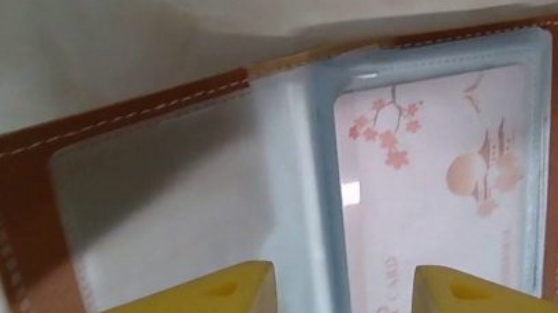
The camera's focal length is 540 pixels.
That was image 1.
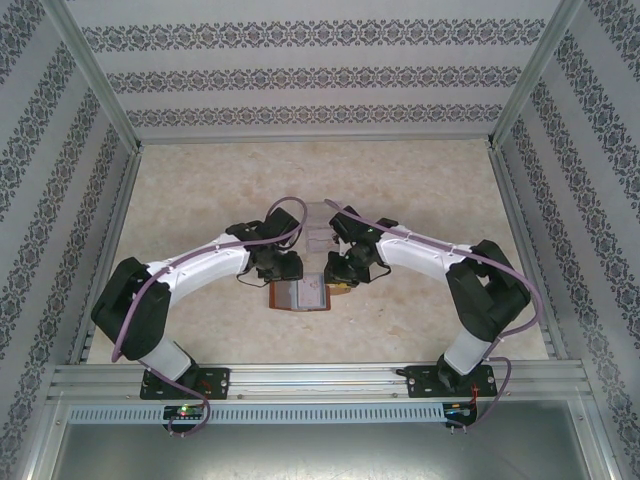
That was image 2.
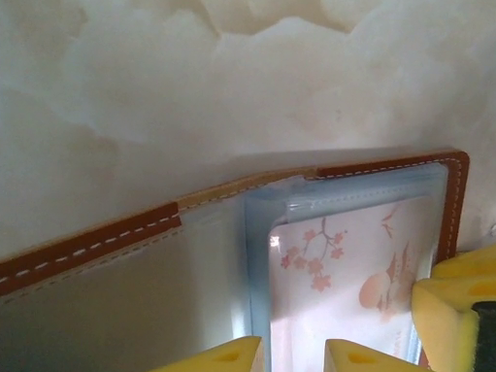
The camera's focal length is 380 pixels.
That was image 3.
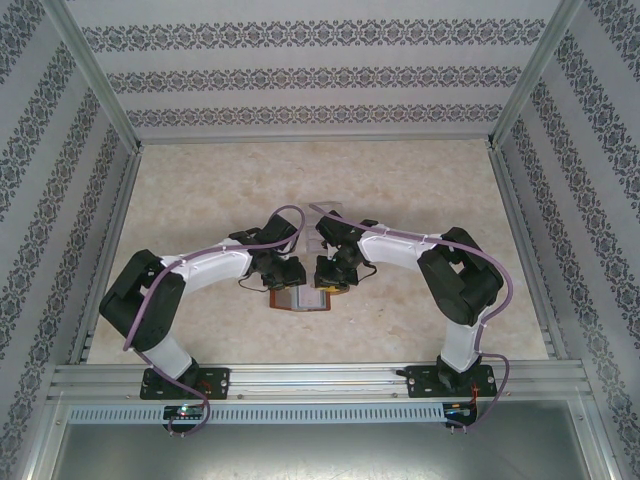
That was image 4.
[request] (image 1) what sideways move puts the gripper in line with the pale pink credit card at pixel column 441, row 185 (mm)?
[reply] Best guess: 26 millimeters to the right.
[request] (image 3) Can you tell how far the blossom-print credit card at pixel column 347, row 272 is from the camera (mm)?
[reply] The camera is 109 millimeters from the blossom-print credit card at pixel column 347, row 272.
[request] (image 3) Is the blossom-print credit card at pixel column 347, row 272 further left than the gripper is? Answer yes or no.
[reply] No.
